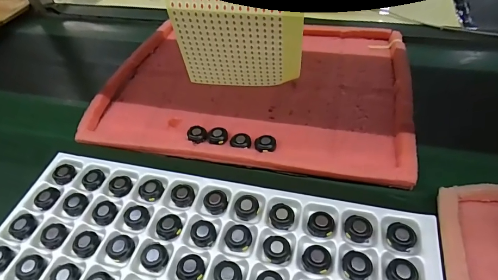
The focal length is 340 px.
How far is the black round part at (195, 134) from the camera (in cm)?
50.9
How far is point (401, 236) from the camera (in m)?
0.365
